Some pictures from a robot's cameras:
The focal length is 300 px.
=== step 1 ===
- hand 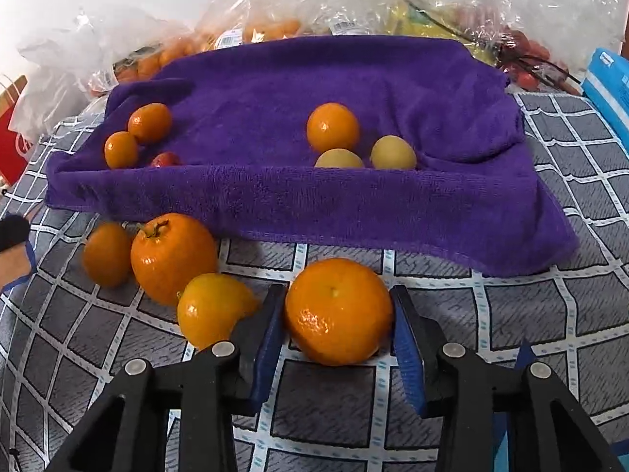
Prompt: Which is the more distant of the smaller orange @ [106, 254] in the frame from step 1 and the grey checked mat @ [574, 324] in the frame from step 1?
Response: smaller orange

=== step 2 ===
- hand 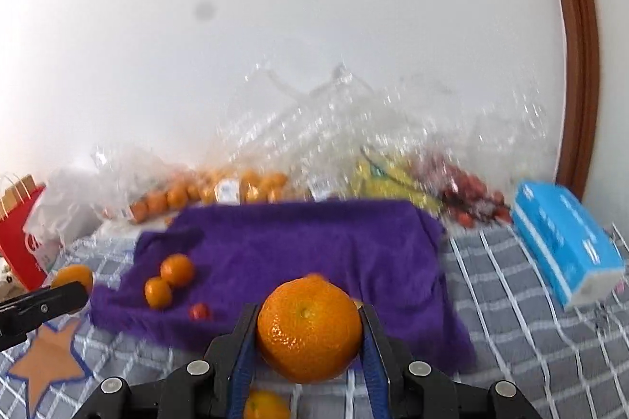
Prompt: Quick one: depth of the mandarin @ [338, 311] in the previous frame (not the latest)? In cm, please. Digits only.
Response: 9.7

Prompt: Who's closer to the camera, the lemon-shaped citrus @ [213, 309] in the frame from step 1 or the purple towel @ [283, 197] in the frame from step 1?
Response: lemon-shaped citrus

